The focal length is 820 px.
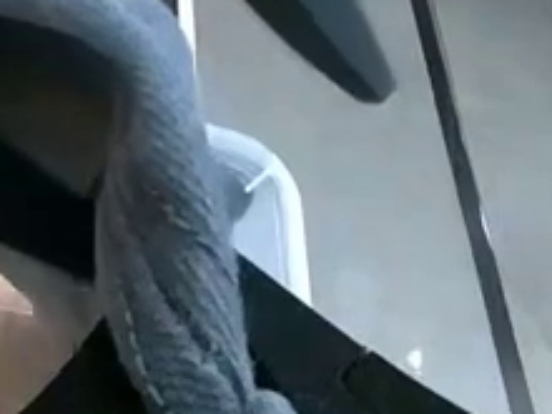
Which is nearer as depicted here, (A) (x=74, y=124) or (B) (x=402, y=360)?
(A) (x=74, y=124)

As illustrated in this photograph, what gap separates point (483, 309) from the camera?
2.025 meters

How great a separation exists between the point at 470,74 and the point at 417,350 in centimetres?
98.6

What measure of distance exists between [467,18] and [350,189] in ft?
3.175

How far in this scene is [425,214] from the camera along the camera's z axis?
2.076 m

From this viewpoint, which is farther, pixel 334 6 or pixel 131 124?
pixel 334 6

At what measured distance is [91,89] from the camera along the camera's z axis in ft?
0.324

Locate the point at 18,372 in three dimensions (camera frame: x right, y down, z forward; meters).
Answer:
(-0.142, 0.092, 0.439)

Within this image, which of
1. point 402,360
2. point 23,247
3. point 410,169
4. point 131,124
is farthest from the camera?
point 410,169

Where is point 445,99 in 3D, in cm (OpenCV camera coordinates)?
(45.9, -30.6, 236.8)

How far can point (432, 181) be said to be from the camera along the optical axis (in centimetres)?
215.4

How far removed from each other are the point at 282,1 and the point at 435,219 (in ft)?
6.590

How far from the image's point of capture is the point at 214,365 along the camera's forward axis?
0.240 ft

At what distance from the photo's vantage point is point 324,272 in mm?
1798

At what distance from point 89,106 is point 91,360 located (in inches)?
1.57

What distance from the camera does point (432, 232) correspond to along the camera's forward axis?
2.057m

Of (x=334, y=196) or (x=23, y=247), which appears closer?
(x=23, y=247)

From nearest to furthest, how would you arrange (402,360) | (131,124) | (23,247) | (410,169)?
(131,124) → (23,247) → (402,360) → (410,169)

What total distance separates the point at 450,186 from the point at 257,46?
0.612 meters

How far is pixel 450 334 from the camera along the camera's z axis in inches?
75.74

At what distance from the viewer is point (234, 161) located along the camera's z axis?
1.314 feet

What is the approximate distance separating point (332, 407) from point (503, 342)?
2.028 metres

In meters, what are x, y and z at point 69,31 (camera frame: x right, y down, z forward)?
(-0.025, -0.021, 0.095)
